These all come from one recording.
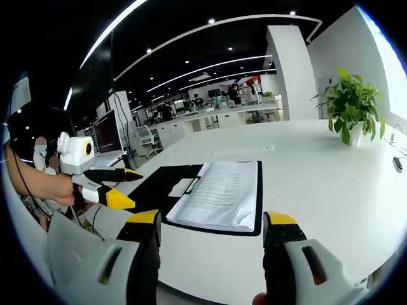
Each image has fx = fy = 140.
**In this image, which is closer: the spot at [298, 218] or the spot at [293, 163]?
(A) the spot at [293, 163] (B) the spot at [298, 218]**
B

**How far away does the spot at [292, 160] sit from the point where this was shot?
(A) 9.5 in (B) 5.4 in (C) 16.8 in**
C

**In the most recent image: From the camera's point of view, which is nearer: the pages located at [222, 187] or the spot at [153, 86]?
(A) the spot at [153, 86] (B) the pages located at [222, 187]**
B

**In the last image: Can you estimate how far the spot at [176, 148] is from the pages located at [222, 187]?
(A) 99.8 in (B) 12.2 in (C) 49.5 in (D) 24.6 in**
D

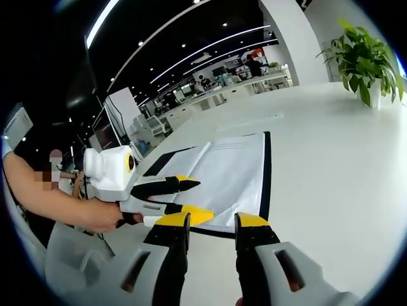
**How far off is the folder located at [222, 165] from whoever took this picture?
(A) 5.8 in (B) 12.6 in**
B

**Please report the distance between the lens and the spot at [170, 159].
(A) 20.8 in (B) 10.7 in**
A

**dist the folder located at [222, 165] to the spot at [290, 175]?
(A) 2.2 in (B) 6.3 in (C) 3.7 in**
B

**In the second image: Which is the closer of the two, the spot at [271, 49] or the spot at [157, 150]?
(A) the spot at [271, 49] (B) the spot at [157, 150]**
B

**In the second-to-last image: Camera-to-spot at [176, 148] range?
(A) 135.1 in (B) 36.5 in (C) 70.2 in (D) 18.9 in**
B

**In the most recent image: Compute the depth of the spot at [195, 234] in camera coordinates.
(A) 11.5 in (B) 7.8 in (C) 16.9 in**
B

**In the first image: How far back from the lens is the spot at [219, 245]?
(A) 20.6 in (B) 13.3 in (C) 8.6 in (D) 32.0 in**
C

